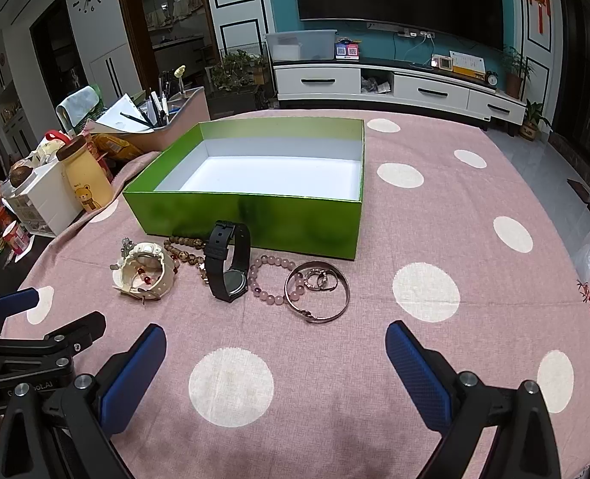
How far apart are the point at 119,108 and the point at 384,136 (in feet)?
1.987

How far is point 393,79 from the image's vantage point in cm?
151.1

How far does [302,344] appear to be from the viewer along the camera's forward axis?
207 millimetres

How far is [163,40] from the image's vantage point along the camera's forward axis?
266.8 centimetres

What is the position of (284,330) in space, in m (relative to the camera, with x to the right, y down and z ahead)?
(-0.008, 0.078, 0.218)

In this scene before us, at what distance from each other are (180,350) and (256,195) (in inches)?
6.16

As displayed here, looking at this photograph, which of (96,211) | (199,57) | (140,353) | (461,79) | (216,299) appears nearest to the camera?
(140,353)

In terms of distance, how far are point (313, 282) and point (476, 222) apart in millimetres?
237

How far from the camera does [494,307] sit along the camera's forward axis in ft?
0.677

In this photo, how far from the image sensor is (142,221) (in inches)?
11.83

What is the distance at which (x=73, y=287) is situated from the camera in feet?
0.860

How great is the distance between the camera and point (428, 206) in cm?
31.6

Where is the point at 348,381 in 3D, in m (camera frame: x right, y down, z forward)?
(0.043, 0.110, 0.181)

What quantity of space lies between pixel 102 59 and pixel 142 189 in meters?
2.951

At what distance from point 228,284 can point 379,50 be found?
85.61 inches

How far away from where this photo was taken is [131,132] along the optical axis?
41.8cm

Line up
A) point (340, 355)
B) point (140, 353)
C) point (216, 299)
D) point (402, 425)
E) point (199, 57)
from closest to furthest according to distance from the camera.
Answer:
point (140, 353) → point (402, 425) → point (340, 355) → point (216, 299) → point (199, 57)

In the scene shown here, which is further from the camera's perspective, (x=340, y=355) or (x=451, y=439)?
(x=340, y=355)

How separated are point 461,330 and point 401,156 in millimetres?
310

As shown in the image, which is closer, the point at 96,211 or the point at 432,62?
the point at 96,211

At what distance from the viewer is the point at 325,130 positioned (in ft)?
1.219

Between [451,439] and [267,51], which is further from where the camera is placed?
[267,51]

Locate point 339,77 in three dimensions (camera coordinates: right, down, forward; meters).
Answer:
(0.328, -1.126, 1.571)
